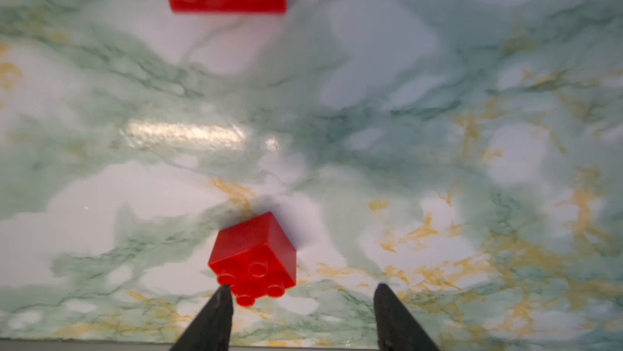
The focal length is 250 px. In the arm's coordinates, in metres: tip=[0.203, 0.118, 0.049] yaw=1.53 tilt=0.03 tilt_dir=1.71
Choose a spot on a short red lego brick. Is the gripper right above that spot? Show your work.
Short red lego brick: at (251, 262)
Where the gripper would land: (292, 228)
Gap right in the picture ≈ -0.019 m
Gap up in the picture ≈ -0.002 m
Picture right, in the arm's axes = (cos(yaw), sin(yaw)) = (cos(1.53), sin(1.53)) = (0.041, 0.999)
Picture up, in the arm's axes = (-sin(yaw), cos(yaw)) = (-0.999, 0.041)
Move = gap right × picture right + gap up × picture up = -0.019 × (0.041, 0.999) + (-0.002) × (-0.999, 0.041) = (0.001, -0.019) m
Goal = tip + move = (0.203, 0.118) + (0.001, -0.019) = (0.204, 0.099) m
Distance to move = √(0.001² + (-0.019)²) = 0.019 m
Lined up (within 0.02 m)? 0.019 < 0.02, so yes
